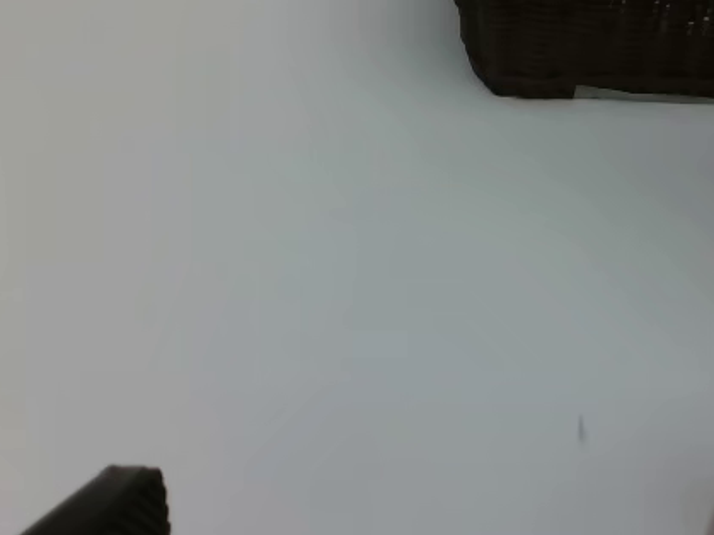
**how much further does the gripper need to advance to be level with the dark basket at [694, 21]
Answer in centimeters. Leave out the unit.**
39.4

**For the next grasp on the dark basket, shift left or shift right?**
right

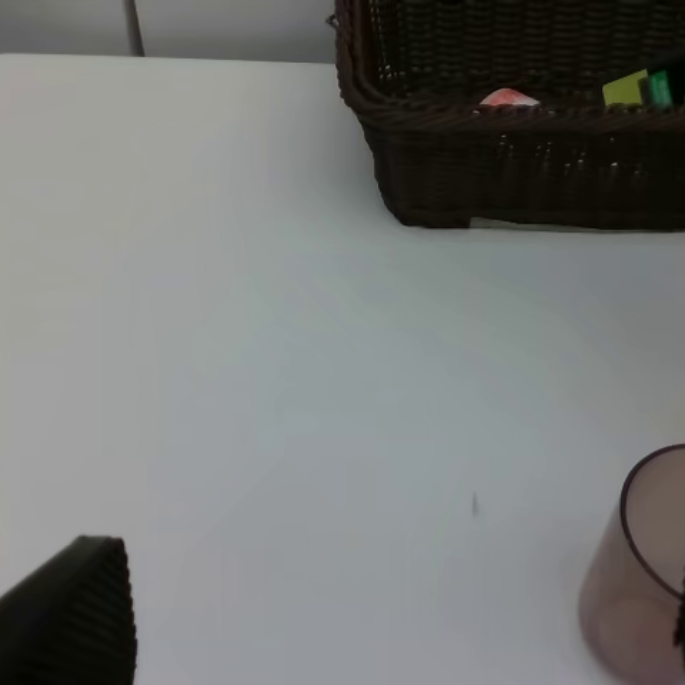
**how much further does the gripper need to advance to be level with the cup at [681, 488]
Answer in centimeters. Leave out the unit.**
18.6

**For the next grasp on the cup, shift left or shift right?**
right

